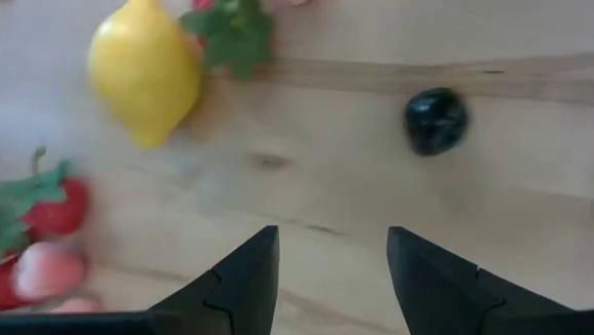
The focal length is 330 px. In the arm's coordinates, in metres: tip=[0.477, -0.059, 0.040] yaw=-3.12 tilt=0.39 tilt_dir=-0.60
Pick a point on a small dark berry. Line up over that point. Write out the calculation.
Small dark berry: pixel (435, 120)
Where the gripper would land: (369, 210)
Offset right in the picture ≈ 0.027 m
Offset up in the picture ≈ 0.040 m
Picture right, in the arm's axes = (cos(yaw), sin(yaw)) = (cos(-3.12), sin(-3.12)) = (-1.000, -0.022)
Picture up, in the arm's axes = (-sin(yaw), cos(yaw)) = (0.022, -1.000)
Move = offset right * picture right + offset up * picture up = 0.027 * (-1.000, -0.022) + 0.040 * (0.022, -1.000) = (-0.026, -0.041) m
Target = tip + move = (0.477, -0.059) + (-0.026, -0.041) = (0.451, -0.100) m
Distance to move = sqrt((-0.026)^2 + (-0.041)^2) = 0.049 m
Already lined up (within 0.02 m)? 0.049 >= 0.02, so no
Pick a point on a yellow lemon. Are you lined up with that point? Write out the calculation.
Yellow lemon: pixel (146, 68)
Where the gripper would land: (369, 210)
Offset right in the picture ≈ -0.094 m
Offset up in the picture ≈ 0.064 m
Picture right, in the arm's axes = (cos(yaw), sin(yaw)) = (cos(-3.12), sin(-3.12)) = (-1.000, -0.022)
Picture up, in the arm's axes = (-sin(yaw), cos(yaw)) = (0.022, -1.000)
Move = offset right * picture right + offset up * picture up = -0.094 * (-1.000, -0.022) + 0.064 * (0.022, -1.000) = (0.095, -0.062) m
Target = tip + move = (0.477, -0.059) + (0.095, -0.062) = (0.572, -0.121) m
Distance to move = sqrt(0.095^2 + (-0.062)^2) = 0.113 m
Lined up (within 0.02 m)? 0.113 >= 0.02, so no
